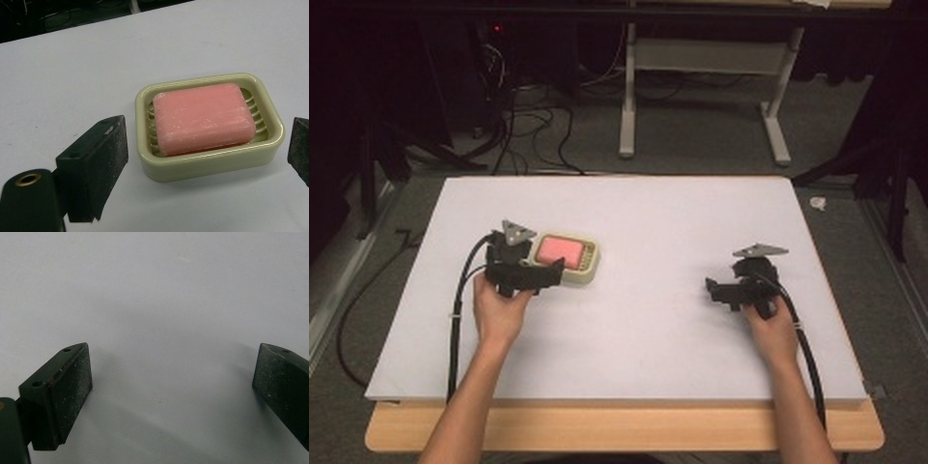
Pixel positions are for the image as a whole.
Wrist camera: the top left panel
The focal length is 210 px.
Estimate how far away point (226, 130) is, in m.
0.159
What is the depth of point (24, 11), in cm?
137.4
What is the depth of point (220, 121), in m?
0.161
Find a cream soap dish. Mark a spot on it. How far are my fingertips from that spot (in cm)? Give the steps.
Where the fingertips would meet: pixel (206, 128), depth ≈ 11.2 cm
Cream soap dish: pixel (209, 161), depth ≈ 16.1 cm
Ahead = object depth − fingertip depth = 16.1 − 11.2 = 4.9 cm
Right of the fingertips ≈ 0.8 cm
Down from the fingertips ≈ 2.9 cm
Straight-line distance = √(ahead² + right² + down²) = √(4.9² + 0.8² + 2.9²) = 5.7 cm
